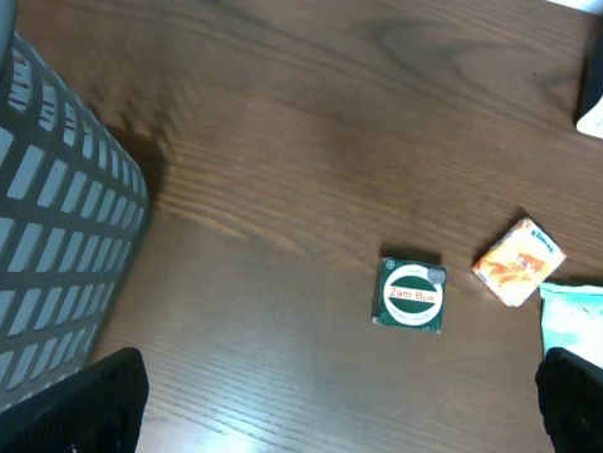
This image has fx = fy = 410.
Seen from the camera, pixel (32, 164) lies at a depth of 207 mm.
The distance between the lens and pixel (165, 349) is 400 mm.
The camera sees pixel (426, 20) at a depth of 443 mm.
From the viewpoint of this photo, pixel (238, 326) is 401 mm away.
